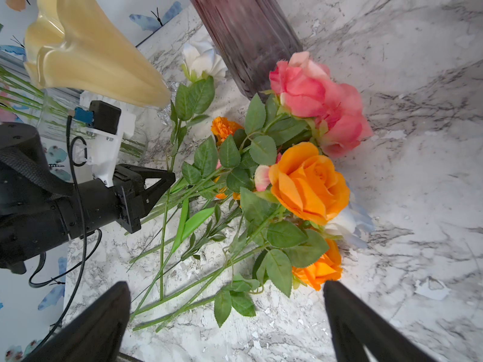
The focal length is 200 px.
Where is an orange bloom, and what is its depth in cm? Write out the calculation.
Position in the image: (326, 270)
Edge pixels: (304, 282), (339, 253)
Apparent size = √((339 - 304)² + (282 - 253)²) = 45 px
Real size ≈ 5.0 cm
Distance = focal length × real size / apparent size = 200 × 5.0 / 45 = 22.2 cm
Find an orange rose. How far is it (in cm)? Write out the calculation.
Position in the image: (309, 189)
Edge pixels: (284, 206), (332, 163)
Apparent size = √((332 - 284)² + (206 - 163)²) = 64 px
Real size ≈ 6.1 cm
Distance = focal length × real size / apparent size = 200 × 6.1 / 64 = 19.1 cm
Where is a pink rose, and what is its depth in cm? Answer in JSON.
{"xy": [321, 100], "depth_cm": 20.9}
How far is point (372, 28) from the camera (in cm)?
26.2
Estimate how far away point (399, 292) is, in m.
0.215
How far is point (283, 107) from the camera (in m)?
0.227
